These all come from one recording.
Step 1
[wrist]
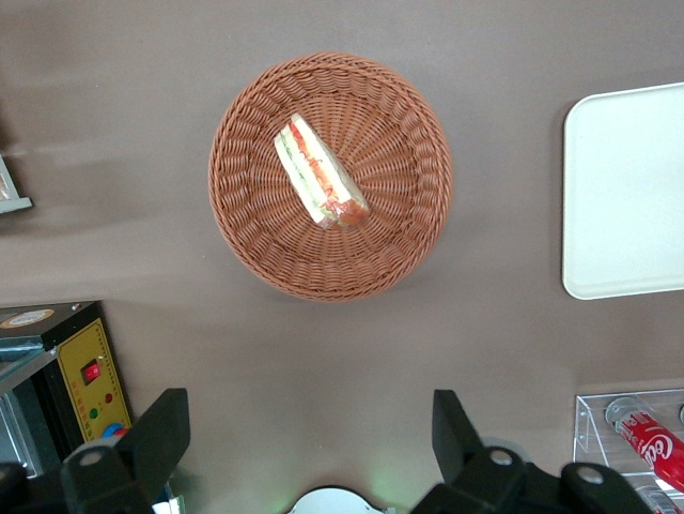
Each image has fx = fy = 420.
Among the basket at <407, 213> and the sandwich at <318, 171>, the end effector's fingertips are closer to the sandwich.
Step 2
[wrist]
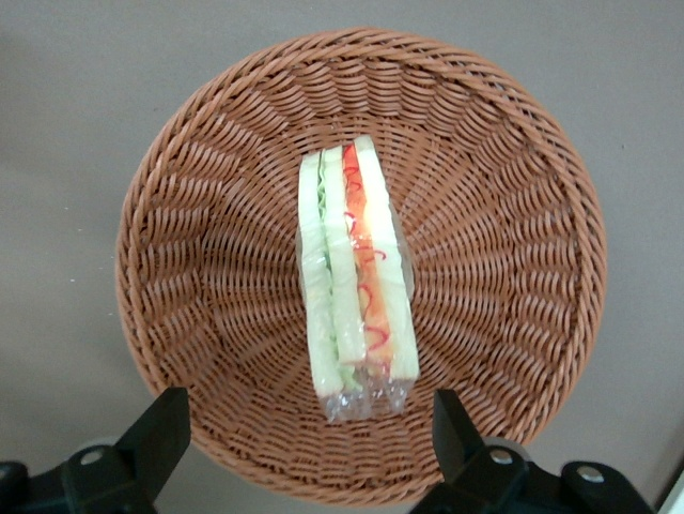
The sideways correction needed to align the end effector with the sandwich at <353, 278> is 1.6 cm right.
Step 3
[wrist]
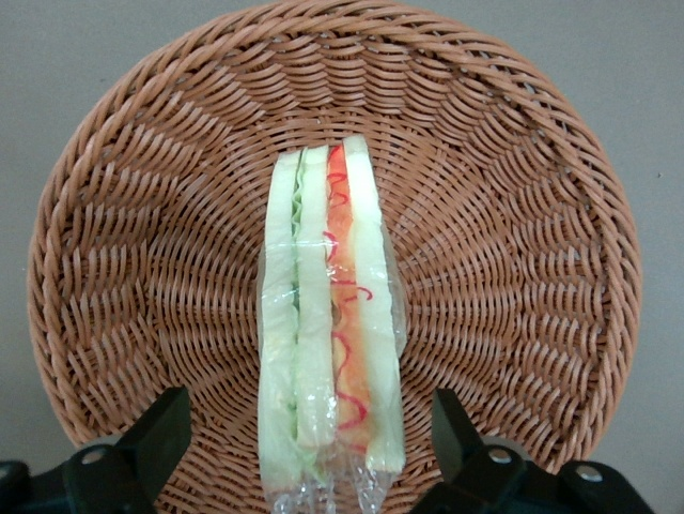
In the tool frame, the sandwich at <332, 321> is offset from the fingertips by 0.7 cm right, 3.3 cm up and 0.9 cm back.
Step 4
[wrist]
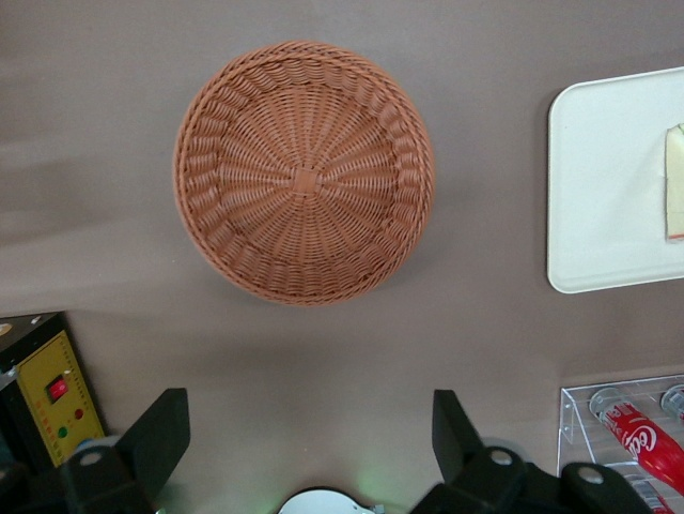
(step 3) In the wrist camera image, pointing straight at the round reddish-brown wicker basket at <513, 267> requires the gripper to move up.
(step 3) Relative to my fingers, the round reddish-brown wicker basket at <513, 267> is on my right.
